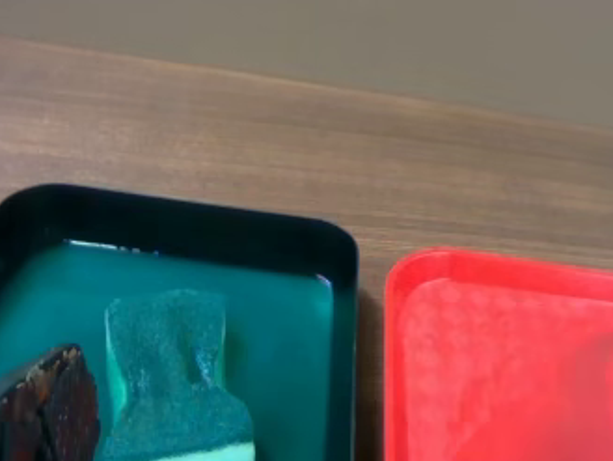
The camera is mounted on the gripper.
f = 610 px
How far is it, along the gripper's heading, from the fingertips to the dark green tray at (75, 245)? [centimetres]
21.4

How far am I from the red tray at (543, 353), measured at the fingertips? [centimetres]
27.6

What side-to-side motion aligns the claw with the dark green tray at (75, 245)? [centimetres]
left 18.3

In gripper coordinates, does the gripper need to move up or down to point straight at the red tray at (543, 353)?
down

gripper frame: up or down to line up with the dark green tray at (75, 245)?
down

